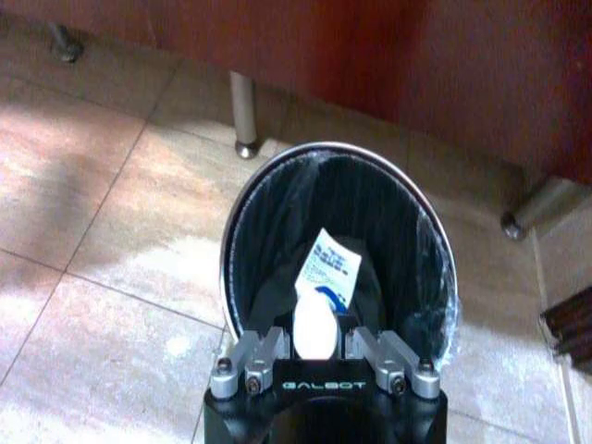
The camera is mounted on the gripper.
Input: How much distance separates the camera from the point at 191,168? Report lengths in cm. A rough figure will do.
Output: Roughly 65 centimetres.
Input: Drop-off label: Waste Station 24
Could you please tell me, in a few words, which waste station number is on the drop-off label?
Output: Waste Station 24
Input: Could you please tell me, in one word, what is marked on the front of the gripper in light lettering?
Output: GALBOT
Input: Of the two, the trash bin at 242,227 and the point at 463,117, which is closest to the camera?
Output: It looks like the trash bin at 242,227 is nearer.
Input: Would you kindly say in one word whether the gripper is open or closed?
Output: Closed
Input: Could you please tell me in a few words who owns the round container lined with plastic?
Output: The photo can't tell.
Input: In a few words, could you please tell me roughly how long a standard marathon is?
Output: About 42 kilometres
